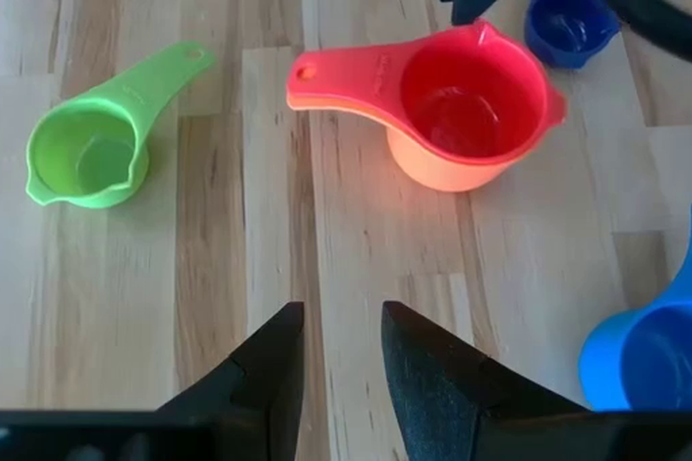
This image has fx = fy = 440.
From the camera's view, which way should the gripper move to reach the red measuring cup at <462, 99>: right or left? right
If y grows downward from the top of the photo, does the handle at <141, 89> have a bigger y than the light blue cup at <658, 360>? no
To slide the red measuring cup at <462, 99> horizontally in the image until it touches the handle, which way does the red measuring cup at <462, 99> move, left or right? left
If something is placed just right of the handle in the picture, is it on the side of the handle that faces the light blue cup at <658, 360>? yes
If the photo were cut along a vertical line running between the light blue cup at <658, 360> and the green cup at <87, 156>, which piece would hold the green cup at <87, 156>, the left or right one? left
